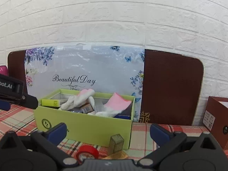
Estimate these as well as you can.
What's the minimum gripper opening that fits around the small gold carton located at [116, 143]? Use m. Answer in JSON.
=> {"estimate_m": 0.030}
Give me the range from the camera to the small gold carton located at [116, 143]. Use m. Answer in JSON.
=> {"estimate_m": 0.246}
